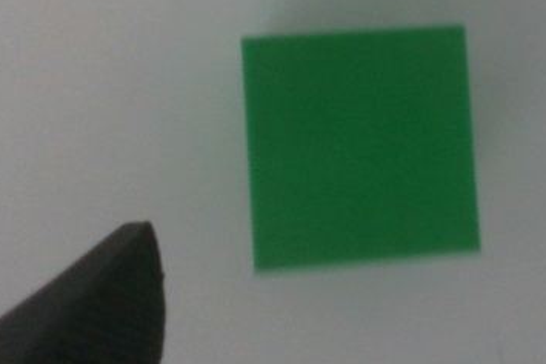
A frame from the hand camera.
The TCP reaches the green cube after a tool-frame translation of 0 centimetres to the left, 1 centimetre up and 4 centimetres forward.
